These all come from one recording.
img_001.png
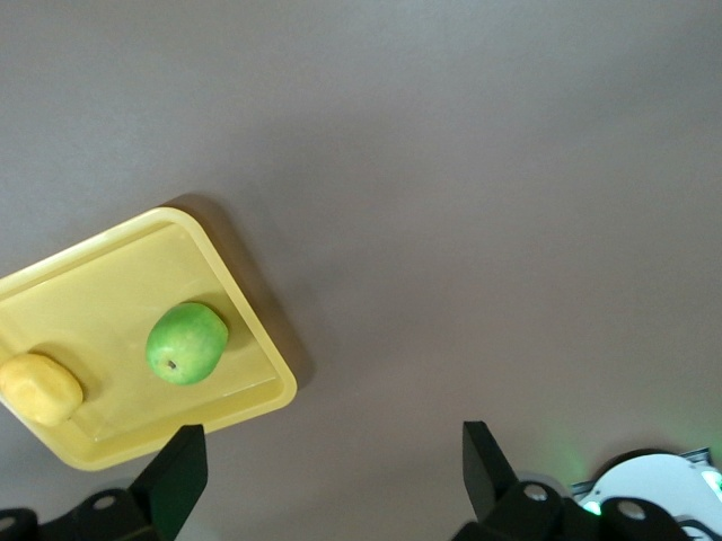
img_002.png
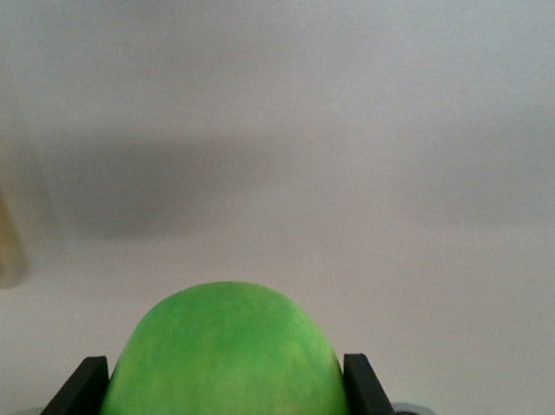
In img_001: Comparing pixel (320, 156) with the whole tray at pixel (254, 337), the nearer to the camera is pixel (320, 156).
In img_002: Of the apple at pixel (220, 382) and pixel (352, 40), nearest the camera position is the apple at pixel (220, 382).
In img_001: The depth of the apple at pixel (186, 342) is 42.6 centimetres.
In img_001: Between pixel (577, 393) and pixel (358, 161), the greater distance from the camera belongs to pixel (577, 393).
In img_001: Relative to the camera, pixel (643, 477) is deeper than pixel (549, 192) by 13.1 centimetres.
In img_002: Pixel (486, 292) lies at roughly 39.7 centimetres from the camera.
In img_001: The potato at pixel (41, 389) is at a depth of 47.9 centimetres.
